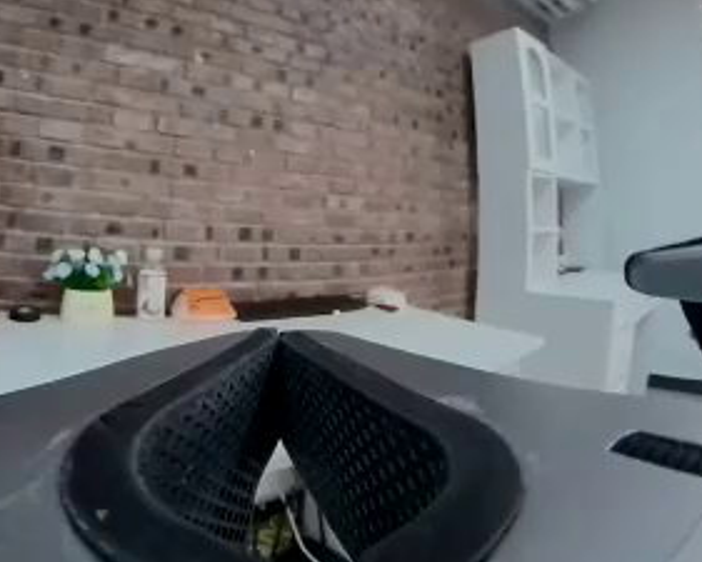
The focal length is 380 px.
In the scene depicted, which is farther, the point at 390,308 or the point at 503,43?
the point at 503,43

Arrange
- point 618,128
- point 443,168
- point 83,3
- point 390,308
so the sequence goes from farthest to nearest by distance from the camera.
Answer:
1. point 618,128
2. point 443,168
3. point 390,308
4. point 83,3

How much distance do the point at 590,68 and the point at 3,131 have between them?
3.142 meters

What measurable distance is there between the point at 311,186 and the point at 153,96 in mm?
574

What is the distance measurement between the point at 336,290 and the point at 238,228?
426 mm

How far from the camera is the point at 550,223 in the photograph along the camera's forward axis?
171.5 cm

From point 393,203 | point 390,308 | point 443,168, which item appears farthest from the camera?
point 443,168

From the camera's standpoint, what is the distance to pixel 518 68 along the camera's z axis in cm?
144.6

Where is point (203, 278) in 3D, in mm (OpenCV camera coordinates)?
(-406, 8, 1030)

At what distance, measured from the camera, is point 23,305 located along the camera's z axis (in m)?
0.721

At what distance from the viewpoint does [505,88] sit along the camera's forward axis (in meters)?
1.514

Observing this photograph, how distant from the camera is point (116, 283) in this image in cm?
80.7

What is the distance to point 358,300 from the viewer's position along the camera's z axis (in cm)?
131.8

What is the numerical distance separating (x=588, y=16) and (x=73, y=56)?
121.43 inches

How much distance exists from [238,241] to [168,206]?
233 mm

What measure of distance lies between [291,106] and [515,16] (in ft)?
6.386

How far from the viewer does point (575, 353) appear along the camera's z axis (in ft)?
4.755

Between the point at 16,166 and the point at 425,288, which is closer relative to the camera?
the point at 16,166

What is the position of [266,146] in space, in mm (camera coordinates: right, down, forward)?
(-252, -401, 1076)

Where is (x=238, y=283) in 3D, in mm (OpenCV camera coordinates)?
(-324, 17, 1104)

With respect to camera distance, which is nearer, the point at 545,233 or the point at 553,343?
the point at 553,343

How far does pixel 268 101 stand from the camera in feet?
3.441

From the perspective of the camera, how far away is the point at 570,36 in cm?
222.9
